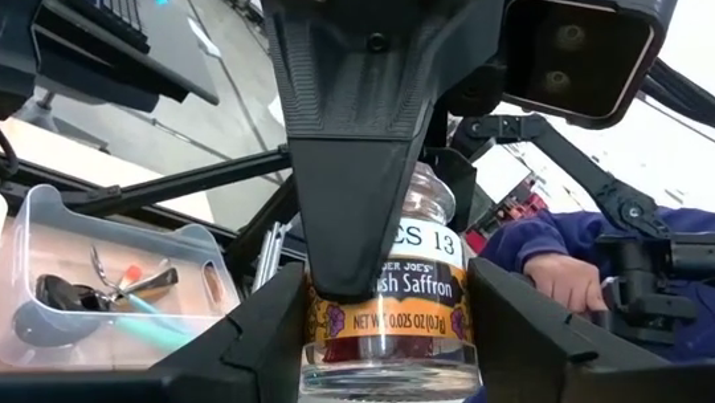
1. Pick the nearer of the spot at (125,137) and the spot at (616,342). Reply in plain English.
The spot at (616,342) is the nearer one.
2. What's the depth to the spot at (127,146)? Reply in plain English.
86.6 inches or so.
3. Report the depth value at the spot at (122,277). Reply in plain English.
Approximately 17.8 inches.
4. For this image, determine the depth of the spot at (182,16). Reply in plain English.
49.5 inches.
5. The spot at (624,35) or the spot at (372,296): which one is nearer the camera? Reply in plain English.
The spot at (372,296), it seems.
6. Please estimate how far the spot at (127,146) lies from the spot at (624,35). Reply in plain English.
Looks like 96.5 inches.
